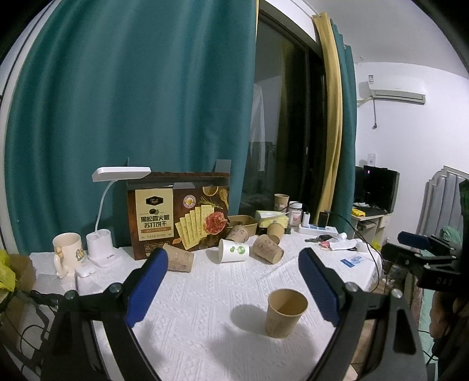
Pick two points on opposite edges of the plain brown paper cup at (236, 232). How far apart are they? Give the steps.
Actual size ~ 7.0 cm
Endpoints: (229, 231), (249, 236)
Size in the image = sqrt((249 - 229)**2 + (236 - 231)**2) = 21 px
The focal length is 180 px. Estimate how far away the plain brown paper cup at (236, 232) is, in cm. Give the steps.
Depth = focal length * actual size / size in the image = 180 * 7.0 / 21 = 60.0 cm
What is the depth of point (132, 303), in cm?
6.1
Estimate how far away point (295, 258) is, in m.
0.567
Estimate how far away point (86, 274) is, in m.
0.326
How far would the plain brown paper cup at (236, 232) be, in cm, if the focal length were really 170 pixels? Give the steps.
Depth = focal length * actual size / size in the image = 170 * 7.0 / 21 = 56.7 cm
